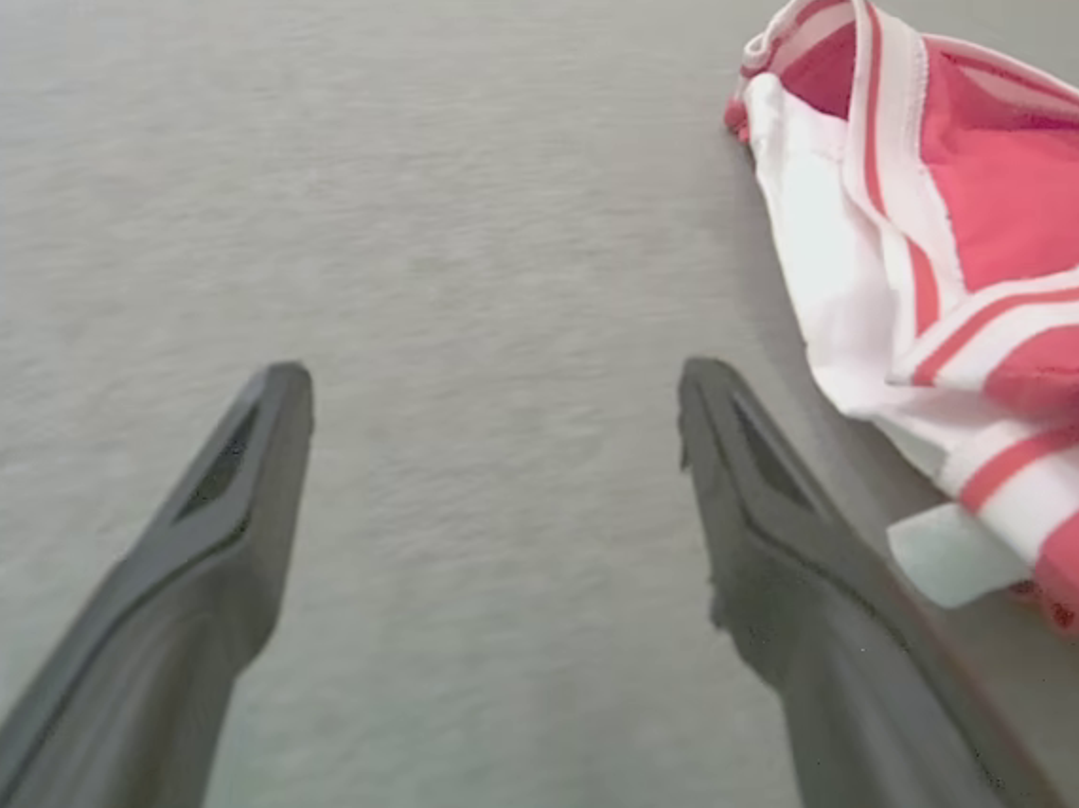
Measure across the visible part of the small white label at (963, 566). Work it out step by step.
Actual size ≈ 1.5 cm
Endpoints: (940, 508), (977, 599)
Apparent size = √((977 - 940)² + (599 - 508)²) = 98 px
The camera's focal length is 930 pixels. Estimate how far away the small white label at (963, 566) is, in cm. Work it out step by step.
Distance = focal length × actual size / apparent size = 930 × 1.5 / 98 = 14.2 cm
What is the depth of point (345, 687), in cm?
13.0
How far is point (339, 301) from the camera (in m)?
0.187
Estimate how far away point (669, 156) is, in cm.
24.1
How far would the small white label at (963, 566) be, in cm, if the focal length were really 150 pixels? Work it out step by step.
Distance = focal length × actual size / apparent size = 150 × 1.5 / 98 = 2.3 cm
